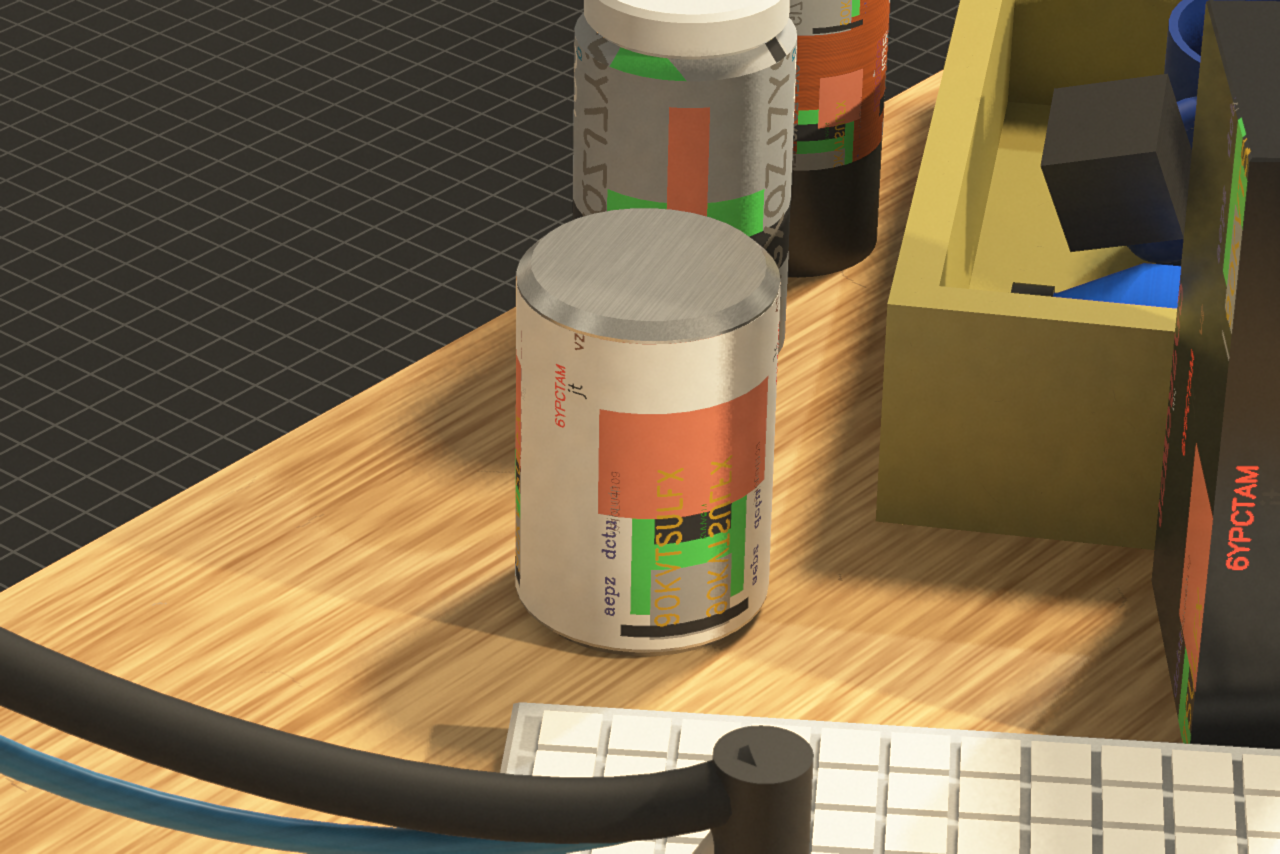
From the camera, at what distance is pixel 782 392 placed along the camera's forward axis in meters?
1.349

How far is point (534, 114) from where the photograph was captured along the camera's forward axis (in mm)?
2858

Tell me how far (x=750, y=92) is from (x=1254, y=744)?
263 millimetres

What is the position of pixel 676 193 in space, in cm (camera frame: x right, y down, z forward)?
(1.1, -7.2, 130.4)

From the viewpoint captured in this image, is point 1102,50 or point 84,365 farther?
point 84,365

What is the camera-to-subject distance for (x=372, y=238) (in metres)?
2.703

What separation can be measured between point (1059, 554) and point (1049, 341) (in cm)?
6.9

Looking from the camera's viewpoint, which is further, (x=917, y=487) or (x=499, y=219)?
(x=499, y=219)

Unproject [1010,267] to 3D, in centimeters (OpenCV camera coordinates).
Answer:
(12.3, -5.3, 141.6)

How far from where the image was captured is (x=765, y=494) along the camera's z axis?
3.981 ft

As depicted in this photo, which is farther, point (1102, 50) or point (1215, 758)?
point (1102, 50)

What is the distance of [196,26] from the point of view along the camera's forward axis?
9.731 ft

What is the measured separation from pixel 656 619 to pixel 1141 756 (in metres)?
0.147

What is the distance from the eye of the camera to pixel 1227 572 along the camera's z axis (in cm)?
114.1

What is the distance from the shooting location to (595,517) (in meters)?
1.193

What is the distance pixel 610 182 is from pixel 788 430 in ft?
0.315

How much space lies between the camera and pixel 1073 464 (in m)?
1.262
